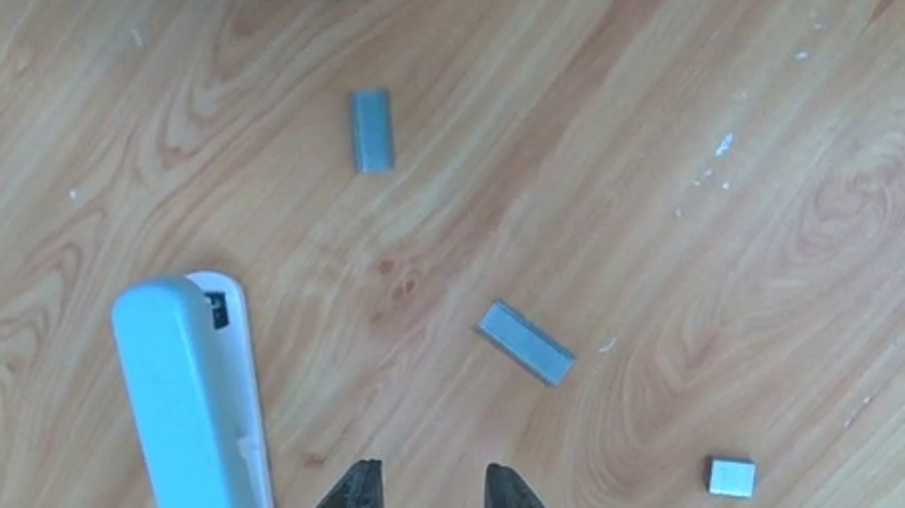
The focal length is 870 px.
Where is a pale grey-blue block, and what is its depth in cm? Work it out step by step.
Pixel: (543, 355)
Opposite edges: (487, 314), (565, 373)
Size in the image = sqrt((565 - 487)^2 + (373 - 314)^2) = 98 px
Physical size: about 3.5 cm
Depth = focal length * physical size / size in the image = 870 * 3.5 / 98 = 31.1 cm
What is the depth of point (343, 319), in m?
0.32
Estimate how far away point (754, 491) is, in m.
0.30
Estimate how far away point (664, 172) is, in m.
0.30
